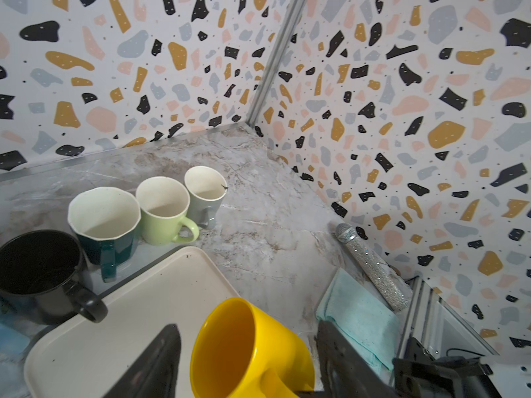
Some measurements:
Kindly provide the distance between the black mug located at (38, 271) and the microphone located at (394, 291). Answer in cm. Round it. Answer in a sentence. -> The 3D distance between the black mug located at (38, 271) and the microphone located at (394, 291) comes to 70 cm.
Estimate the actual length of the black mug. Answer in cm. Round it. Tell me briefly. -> The estimated length of the black mug is 12 cm.
